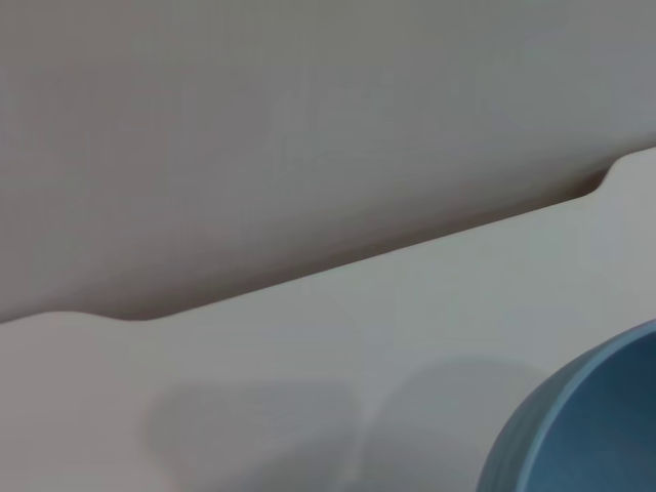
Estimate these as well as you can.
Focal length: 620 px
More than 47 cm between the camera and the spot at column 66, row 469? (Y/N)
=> N
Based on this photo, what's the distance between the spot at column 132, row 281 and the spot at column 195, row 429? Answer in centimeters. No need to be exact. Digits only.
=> 11
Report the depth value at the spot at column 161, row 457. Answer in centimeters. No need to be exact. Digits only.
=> 30
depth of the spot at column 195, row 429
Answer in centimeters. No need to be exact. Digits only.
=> 31
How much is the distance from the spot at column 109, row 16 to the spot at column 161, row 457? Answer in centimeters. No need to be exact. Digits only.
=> 20
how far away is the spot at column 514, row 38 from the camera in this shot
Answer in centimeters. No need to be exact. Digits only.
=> 33
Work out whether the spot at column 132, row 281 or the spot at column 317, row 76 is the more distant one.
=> spot at column 132, row 281
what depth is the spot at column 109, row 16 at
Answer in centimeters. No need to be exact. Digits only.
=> 24
